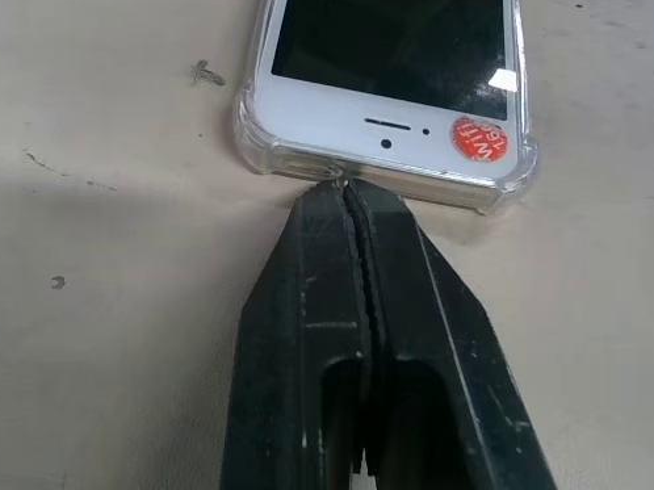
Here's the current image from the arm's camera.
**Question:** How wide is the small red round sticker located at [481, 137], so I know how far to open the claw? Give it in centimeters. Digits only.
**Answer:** 1.2

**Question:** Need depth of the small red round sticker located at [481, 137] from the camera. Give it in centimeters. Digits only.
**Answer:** 10.6

